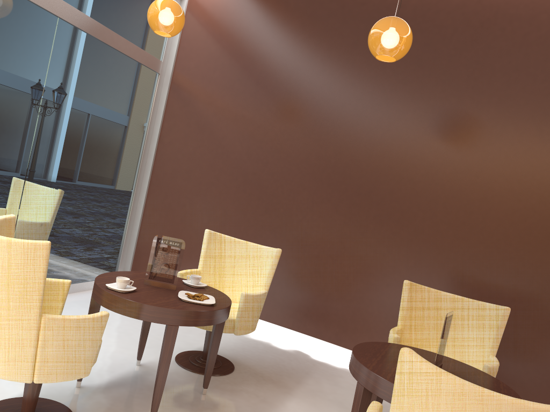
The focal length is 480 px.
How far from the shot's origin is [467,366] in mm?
2810

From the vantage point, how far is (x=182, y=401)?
10.1ft

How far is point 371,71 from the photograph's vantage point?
15.6 ft

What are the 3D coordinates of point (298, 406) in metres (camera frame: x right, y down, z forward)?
(0.16, 1.42, 3.36)

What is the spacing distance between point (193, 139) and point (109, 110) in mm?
983

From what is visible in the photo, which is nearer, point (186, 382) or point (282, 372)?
point (186, 382)

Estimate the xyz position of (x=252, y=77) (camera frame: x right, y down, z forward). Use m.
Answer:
(-0.24, -1.41, 5.23)

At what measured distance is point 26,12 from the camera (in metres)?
3.71

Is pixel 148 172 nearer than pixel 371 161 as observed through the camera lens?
No

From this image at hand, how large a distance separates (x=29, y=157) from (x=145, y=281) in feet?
5.90

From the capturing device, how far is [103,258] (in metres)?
5.23

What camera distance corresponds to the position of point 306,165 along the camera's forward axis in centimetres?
496

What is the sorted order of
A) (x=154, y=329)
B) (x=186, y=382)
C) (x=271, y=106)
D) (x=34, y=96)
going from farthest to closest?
1. (x=271, y=106)
2. (x=154, y=329)
3. (x=34, y=96)
4. (x=186, y=382)

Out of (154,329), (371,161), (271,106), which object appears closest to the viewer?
(154,329)

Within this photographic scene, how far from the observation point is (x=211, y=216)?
17.4 ft

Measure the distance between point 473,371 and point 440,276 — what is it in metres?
1.66

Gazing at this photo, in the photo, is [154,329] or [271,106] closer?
[154,329]

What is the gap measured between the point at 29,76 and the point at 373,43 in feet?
8.96

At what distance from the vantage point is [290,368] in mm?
4071

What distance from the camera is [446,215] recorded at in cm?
434

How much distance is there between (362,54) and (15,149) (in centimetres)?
331

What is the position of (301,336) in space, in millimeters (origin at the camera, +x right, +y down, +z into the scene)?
(272, 1365, 4973)

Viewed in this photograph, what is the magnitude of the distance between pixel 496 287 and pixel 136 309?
3023mm
